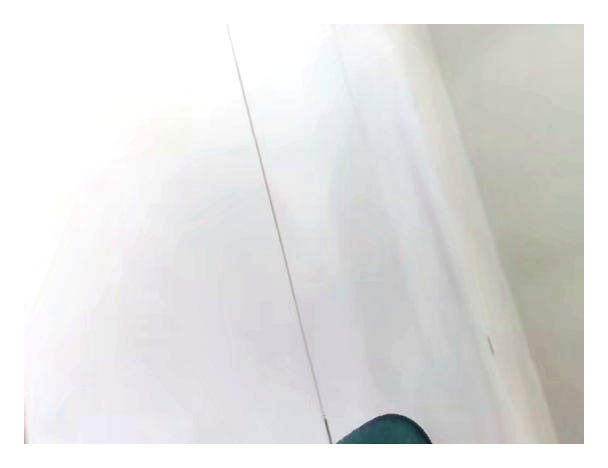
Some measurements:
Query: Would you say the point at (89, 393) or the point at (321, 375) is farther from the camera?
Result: The point at (321, 375).
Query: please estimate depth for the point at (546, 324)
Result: Around 150.9 cm.
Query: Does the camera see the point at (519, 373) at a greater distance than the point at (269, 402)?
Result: Yep.
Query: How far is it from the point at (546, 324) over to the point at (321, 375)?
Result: Around 104.8 cm.
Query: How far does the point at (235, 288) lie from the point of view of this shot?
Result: Around 61.5 cm.
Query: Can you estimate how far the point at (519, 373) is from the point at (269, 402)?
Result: Around 100.9 cm.
